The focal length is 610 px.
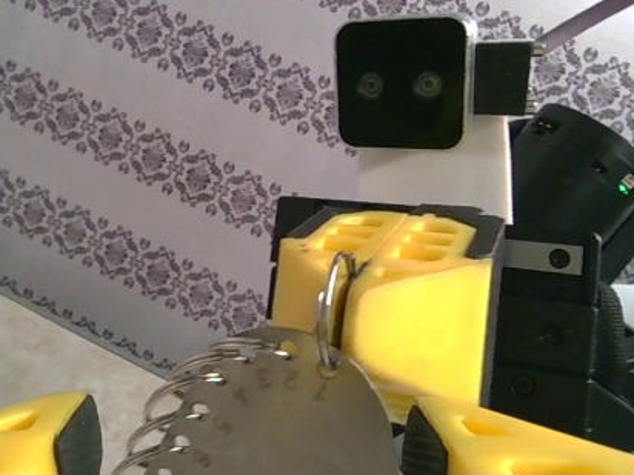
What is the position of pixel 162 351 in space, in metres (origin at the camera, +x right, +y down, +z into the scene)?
(-0.197, 0.145, 0.762)

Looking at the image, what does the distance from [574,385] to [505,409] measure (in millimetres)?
20

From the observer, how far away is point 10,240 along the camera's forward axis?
745 millimetres

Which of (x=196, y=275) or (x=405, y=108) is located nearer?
(x=405, y=108)

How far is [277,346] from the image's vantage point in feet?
0.394

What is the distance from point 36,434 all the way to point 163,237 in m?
0.671

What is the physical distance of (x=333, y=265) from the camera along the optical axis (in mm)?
127

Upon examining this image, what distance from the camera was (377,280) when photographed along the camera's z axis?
0.125 metres

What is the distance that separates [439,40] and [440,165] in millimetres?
40

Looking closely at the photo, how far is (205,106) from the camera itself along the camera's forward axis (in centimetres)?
68.5

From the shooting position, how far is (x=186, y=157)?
2.299 feet

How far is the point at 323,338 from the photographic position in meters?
0.119

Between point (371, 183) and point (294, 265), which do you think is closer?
point (294, 265)

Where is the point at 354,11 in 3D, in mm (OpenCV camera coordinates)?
(40, -244, 648)

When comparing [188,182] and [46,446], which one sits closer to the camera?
[46,446]

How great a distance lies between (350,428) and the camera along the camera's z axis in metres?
0.119

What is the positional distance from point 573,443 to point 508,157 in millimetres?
131

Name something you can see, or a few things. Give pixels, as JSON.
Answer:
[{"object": "keyring", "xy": [273, 460]}]
